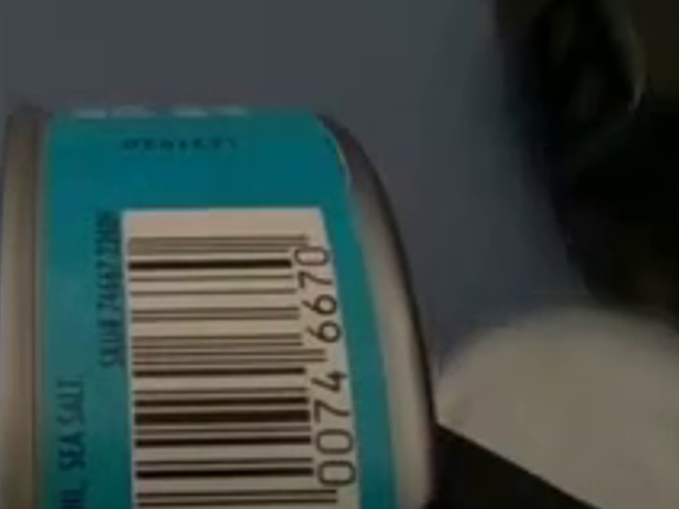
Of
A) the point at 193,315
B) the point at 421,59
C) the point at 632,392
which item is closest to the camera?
the point at 193,315

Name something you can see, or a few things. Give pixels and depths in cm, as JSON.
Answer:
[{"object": "blue-label tin", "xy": [196, 449], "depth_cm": 7.8}]

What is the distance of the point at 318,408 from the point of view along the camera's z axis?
0.08m

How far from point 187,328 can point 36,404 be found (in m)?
0.01

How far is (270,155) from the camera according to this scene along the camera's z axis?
98 millimetres

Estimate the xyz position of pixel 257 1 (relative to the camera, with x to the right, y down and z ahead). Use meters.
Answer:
(-0.025, -0.073, 0.302)

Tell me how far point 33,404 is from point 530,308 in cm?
21.5

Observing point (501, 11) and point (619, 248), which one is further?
point (501, 11)

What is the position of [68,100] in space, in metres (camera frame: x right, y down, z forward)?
(-0.075, -0.043, 0.280)

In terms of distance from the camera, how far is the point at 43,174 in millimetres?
91

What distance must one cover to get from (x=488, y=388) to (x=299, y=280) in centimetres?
16.0

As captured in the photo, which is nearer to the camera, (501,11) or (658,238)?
(658,238)

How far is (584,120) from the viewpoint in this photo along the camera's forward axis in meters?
0.26

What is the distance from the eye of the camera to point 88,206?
0.291ft

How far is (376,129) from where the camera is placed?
29.3cm

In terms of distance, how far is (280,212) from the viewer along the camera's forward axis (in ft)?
0.30

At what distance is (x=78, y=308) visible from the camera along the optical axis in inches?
3.22
